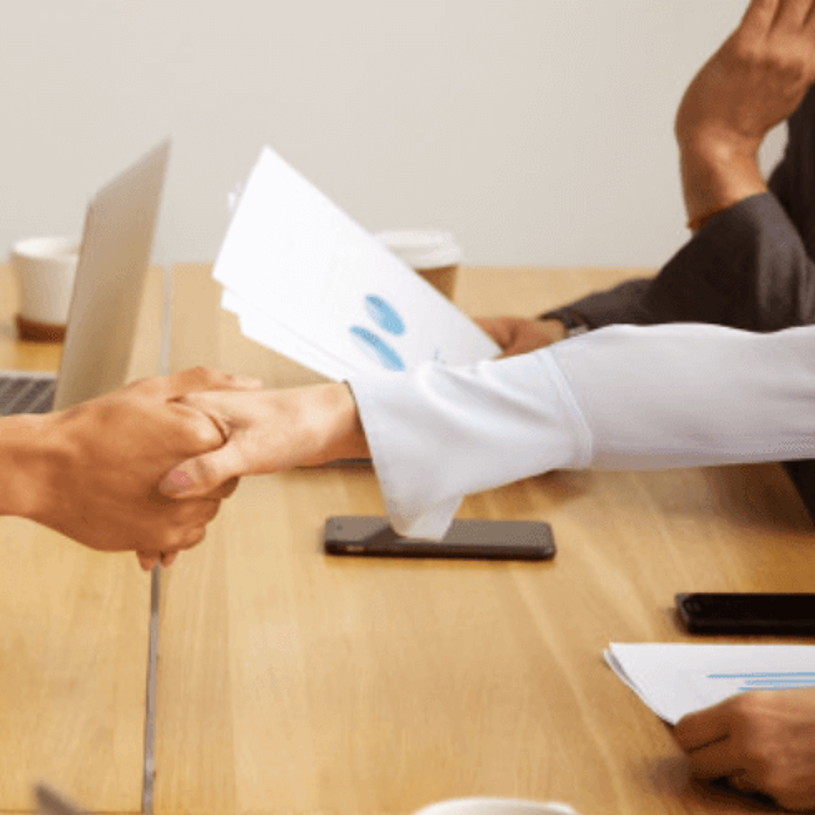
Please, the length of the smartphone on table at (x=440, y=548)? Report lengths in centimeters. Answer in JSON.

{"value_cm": 16}

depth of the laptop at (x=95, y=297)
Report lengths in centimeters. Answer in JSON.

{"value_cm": 190}

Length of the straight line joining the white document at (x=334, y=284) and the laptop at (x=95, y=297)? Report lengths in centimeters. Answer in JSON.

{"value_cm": 19}

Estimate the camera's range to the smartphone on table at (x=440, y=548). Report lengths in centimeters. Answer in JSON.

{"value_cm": 176}

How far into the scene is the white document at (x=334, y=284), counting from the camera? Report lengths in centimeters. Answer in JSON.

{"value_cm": 196}

